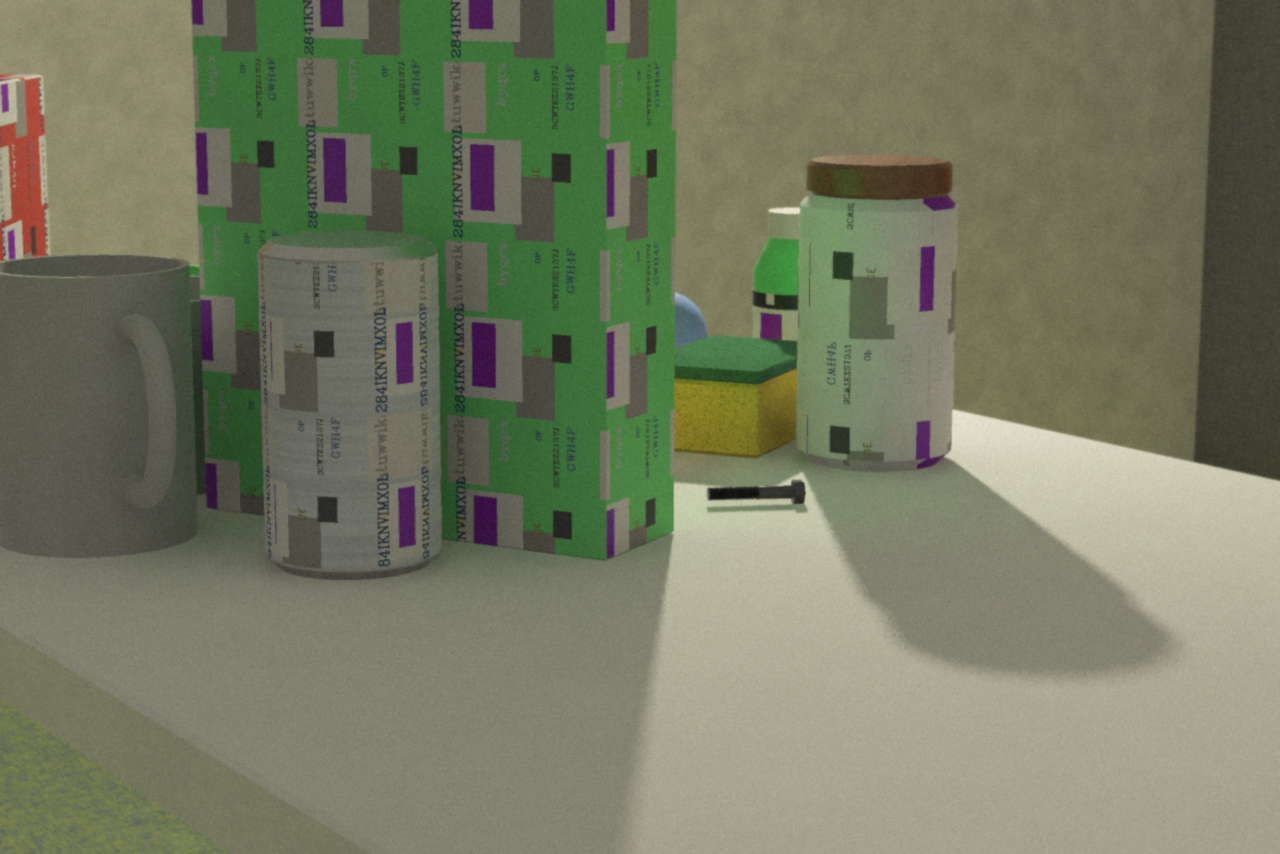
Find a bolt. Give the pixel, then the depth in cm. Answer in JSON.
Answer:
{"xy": [760, 492], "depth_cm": 102.5}

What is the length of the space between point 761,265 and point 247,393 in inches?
13.41

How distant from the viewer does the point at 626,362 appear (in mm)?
927

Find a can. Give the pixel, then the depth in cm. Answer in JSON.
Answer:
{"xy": [350, 403], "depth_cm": 88.2}

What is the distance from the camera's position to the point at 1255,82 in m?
5.31

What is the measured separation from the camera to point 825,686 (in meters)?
0.77

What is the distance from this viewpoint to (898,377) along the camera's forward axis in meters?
1.08

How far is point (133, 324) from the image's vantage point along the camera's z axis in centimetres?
90.5

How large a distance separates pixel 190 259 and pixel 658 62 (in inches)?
132.26

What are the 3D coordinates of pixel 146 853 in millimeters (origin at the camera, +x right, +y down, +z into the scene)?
(-624, 539, 3101)

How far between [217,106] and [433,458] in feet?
0.60

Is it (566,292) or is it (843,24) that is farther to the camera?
(843,24)

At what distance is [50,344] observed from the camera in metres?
0.92

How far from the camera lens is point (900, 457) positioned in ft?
3.57

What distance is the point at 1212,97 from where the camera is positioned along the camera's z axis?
17.784 feet

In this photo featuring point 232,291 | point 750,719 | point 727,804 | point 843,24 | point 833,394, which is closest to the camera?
point 727,804

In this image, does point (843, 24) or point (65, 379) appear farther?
point (843, 24)

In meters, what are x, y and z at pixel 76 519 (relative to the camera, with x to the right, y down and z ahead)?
(-0.213, 0.035, 0.928)

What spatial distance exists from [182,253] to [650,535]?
333.8 centimetres
